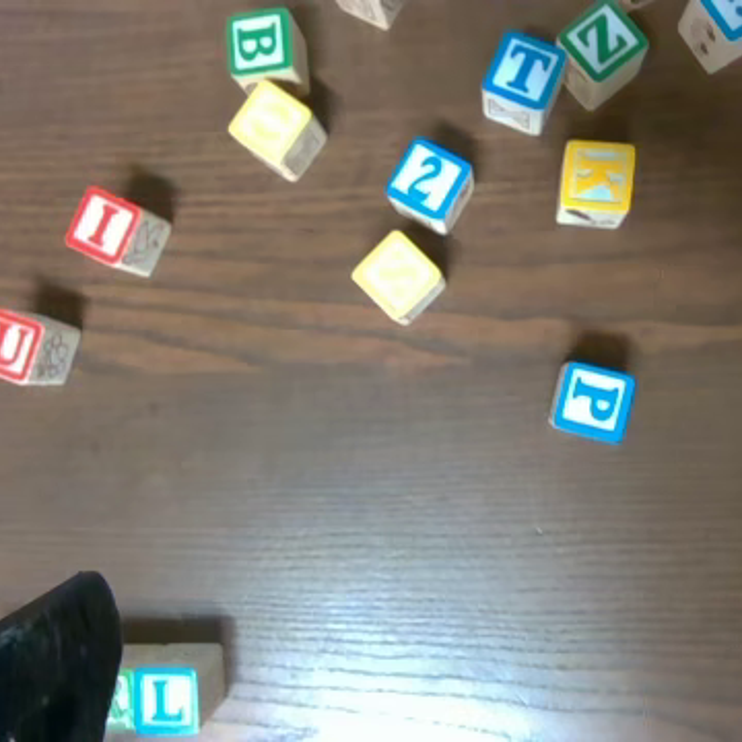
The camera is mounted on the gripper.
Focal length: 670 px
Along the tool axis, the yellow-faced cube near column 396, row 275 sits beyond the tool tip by 21.9 cm.
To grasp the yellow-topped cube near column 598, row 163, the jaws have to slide right.
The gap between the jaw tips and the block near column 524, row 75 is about 26.5 cm.
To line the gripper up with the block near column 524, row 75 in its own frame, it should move 3.7 cm right and 6.7 cm up.
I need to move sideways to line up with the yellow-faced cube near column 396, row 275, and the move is 2.0 cm left.
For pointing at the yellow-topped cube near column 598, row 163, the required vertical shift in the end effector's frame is up.
